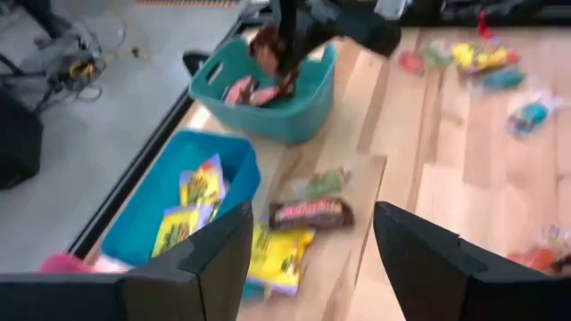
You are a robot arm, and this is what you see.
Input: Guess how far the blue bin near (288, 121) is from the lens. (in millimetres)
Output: Approximately 366 mm.
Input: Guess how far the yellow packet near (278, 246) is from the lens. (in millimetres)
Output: Approximately 330 mm.
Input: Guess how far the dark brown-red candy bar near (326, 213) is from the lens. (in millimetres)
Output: Approximately 328 mm.
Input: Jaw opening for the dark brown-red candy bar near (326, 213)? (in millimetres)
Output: Looks like 32 mm.
